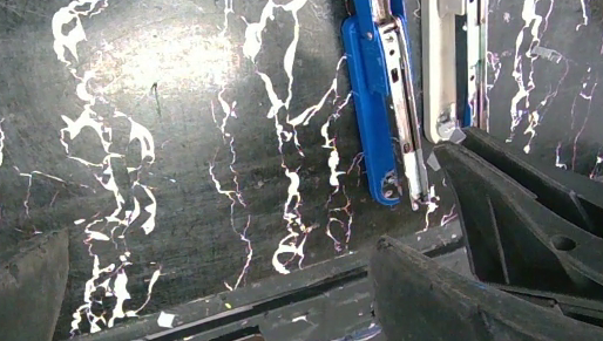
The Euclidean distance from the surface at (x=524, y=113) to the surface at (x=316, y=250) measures 21 cm.
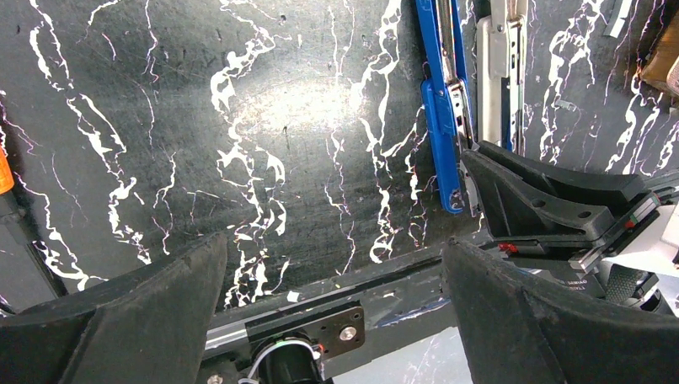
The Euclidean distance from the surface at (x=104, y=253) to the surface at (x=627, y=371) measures 32 cm.
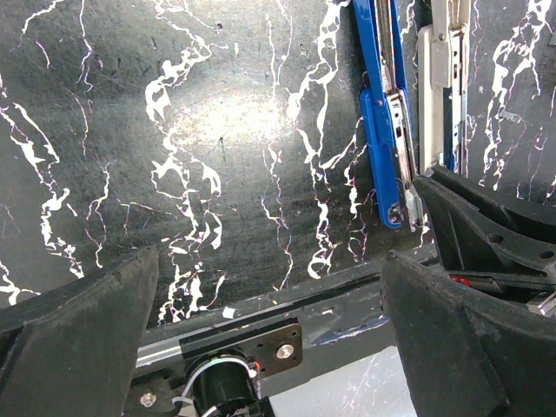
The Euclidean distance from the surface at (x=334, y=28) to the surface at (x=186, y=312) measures 28 cm.
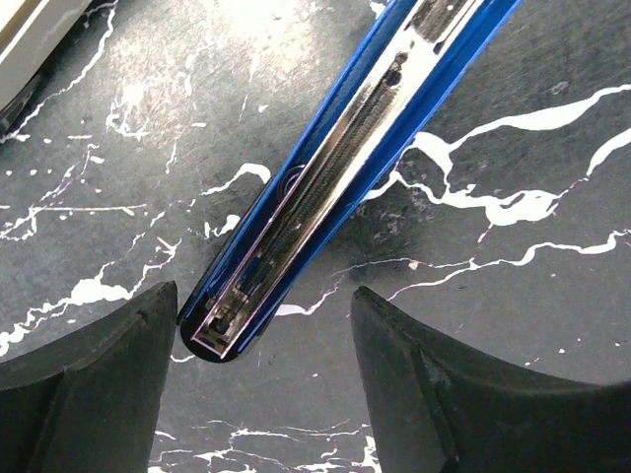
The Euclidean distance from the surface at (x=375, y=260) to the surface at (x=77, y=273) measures 12 cm.
